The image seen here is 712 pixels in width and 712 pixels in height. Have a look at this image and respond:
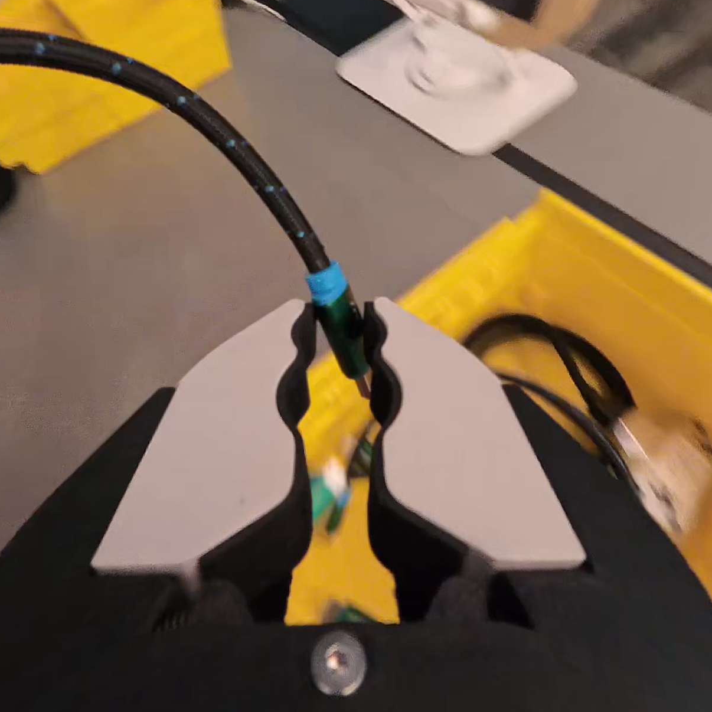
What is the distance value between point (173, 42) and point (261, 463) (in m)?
0.592

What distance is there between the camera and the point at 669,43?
1568 millimetres

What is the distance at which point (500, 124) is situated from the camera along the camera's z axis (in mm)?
476

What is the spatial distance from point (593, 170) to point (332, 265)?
41.7 cm

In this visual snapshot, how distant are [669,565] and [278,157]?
0.508m

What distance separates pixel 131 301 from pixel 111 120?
9.99 inches

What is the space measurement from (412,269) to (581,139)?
0.731 ft

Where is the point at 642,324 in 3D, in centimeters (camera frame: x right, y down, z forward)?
(18.2, -2.2, 30.9)

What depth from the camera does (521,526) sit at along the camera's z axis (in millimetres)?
70

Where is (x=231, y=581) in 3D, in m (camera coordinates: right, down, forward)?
(-0.018, 0.032, 0.069)

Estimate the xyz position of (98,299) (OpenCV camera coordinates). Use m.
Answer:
(-0.242, -0.055, 0.437)

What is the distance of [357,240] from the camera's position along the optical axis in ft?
1.430

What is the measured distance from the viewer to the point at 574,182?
439 millimetres

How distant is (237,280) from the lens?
0.431m

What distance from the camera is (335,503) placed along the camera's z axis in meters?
0.321

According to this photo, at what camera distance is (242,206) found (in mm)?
469

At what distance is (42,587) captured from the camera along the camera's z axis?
62 millimetres
